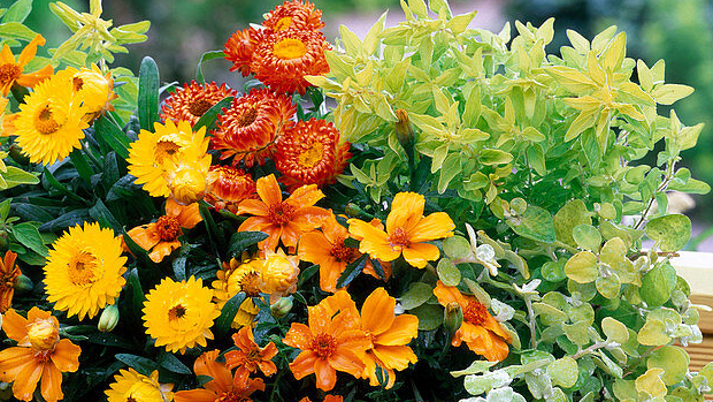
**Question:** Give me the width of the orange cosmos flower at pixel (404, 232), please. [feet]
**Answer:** 0.2 feet

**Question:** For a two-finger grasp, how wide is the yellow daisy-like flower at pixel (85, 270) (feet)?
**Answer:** 0.2 feet

